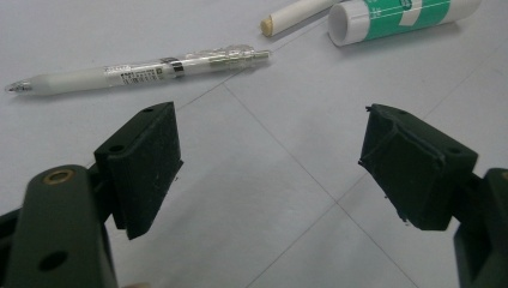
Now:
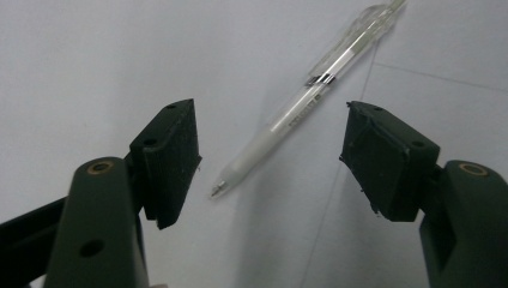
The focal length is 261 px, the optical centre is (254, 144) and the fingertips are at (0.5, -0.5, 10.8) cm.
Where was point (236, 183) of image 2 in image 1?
[44, 95]
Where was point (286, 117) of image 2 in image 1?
[126, 70]
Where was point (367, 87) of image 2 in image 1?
[204, 95]
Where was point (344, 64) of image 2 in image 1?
[197, 64]
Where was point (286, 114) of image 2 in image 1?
[127, 69]
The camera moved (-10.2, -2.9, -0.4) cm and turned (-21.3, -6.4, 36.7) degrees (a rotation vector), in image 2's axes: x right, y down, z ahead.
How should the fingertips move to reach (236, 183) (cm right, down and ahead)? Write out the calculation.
Same point in image 1: (44, 95)
Lens distortion: small
With the camera's turn undone = (44, 95) rotated by (21.3, 6.4, -36.7) degrees = (62, 129)
Disparity in x = 62 - 236 = -174 px
Pixels from centre = 62 - 254 = -192 px
Depth = (focal length × move right - pixels from centre × move ahead) / disparity = (261 × (-10.2) - (-192) × (-0.4)) / (-174) = (-2662.2 - 76.8) / (-174) = -2739 / (-174) = 15.7 cm
Right of the camera = (x - centre x) × depth / focal length = (236 - 254) × 15.7 / 261 = -1.1 cm
Down from the camera = (y - centre y) × depth / focal length = (183 - 144) × 15.7 / 261 = 2.3 cm
From the fingertips = (right, down, depth) - fingertips = (-1.1, 2.3, 15.7) - (0.5, -0.5, 10.8) = (-1.6, 2.8, 4.9) cm
Between the fingers? no
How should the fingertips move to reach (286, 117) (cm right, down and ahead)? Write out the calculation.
Same point in image 1: (126, 70)
Lens distortion: small
With the camera's turn undone = (126, 70) rotated by (21.3, 6.4, -36.7) degrees = (96, 60)
Disparity in x = 96 - 286 = -190 px
Pixels from centre = 96 - 254 = -158 px
Depth = (focal length × move right - pixels from centre × move ahead) / disparity = (261 × (-10.2) - (-158) × (-0.4)) / (-190) = (-2662.2 - 63.2) / (-190) = -2725.4 / (-190) = 14.3 cm
Right of the camera = (x - centre x) × depth / focal length = (286 - 254) × 14.3 / 261 = 1.8 cm
Down from the camera = (y - centre y) × depth / focal length = (117 - 144) × 14.3 / 261 = -1.5 cm
From the fingertips = (right, down, depth) - fingertips = (1.8, -1.5, 14.3) - (0.5, -0.5, 10.8) = (1.3, -1.0, 3.5) cm
Between the fingers? no
